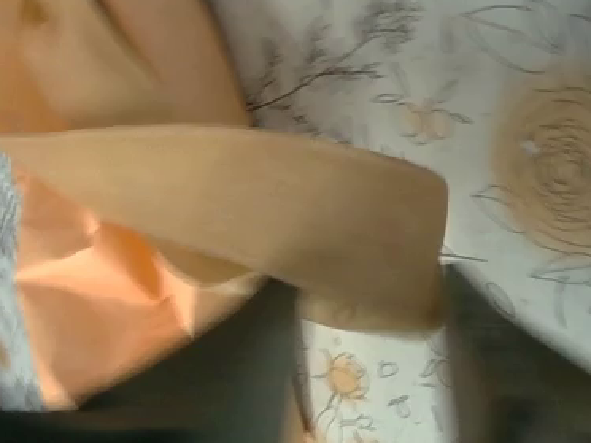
[request] How much distance separates the camera from pixel x=521, y=19?
a. 151mm
b. 229mm
[reply] a
[request] Find the distance between pixel x=288, y=10 and the camera.
a. 356mm
b. 204mm
[reply] b
[request] How far away does pixel x=57, y=73 sit from the point where this was shot?
a. 98mm
b. 199mm
c. 407mm
[reply] b
[request] What is the true 3D distance from pixel x=521, y=19 to pixel x=2, y=307?
a. 256mm
b. 693mm
c. 421mm
[reply] c
[request] What's the camera's distance to pixel x=323, y=437?
a. 364mm
b. 511mm
c. 260mm
[reply] c
